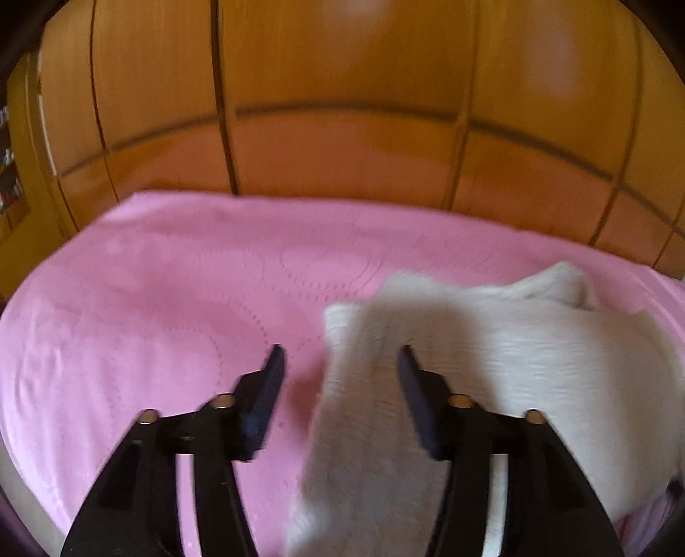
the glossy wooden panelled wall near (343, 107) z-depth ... 350 millimeters
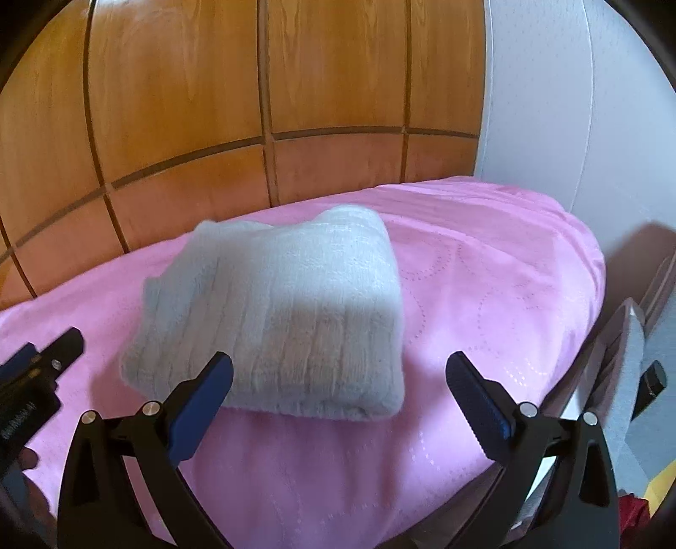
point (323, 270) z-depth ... 203 millimeters
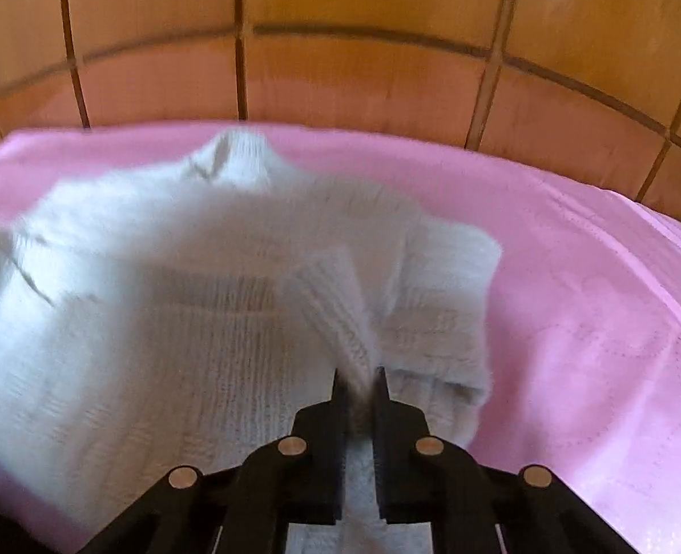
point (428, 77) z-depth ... 461 millimeters
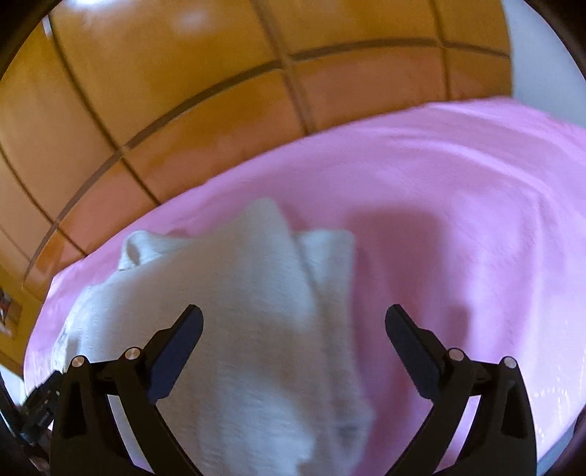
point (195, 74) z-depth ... 296 millimeters
